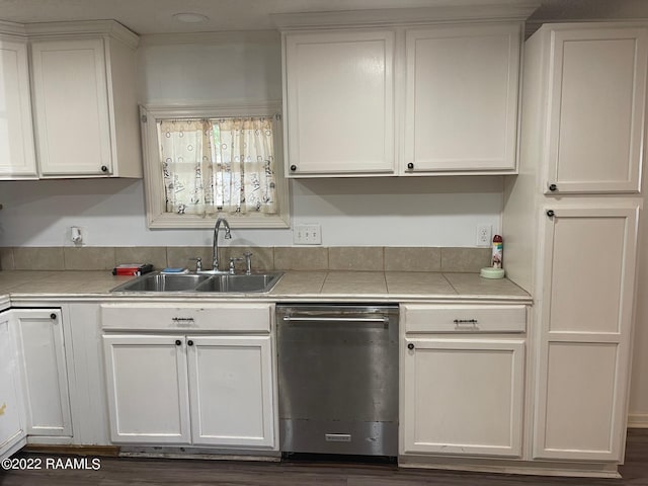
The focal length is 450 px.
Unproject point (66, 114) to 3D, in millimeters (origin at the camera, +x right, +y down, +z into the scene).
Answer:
(-1327, -659, 2307)

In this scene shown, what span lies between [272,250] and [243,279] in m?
0.24

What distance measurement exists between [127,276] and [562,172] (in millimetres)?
2276

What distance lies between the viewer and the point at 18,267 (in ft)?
9.02

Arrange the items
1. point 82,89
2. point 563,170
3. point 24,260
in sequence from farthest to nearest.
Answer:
point 24,260 → point 82,89 → point 563,170

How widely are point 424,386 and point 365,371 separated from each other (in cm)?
29

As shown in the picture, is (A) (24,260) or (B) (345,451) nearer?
(B) (345,451)

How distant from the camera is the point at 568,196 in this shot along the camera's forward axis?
6.31 feet

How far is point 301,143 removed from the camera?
224 cm

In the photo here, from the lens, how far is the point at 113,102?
230 centimetres

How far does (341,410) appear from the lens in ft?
6.94

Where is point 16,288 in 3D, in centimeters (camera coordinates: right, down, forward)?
(-156, 23, 228)

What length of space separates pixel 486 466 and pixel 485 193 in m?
1.39

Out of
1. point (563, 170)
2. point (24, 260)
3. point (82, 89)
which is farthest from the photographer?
point (24, 260)

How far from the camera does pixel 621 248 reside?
191cm

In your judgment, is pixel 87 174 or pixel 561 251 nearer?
pixel 561 251

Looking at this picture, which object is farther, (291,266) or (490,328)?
(291,266)

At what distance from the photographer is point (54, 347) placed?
2191 mm

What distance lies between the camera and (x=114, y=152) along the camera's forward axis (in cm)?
233

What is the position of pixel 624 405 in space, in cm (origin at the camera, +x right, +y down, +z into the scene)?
(134, 73, 200)

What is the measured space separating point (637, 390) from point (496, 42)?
2048 mm

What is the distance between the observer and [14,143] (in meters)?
2.32

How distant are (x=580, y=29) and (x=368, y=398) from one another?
183 cm
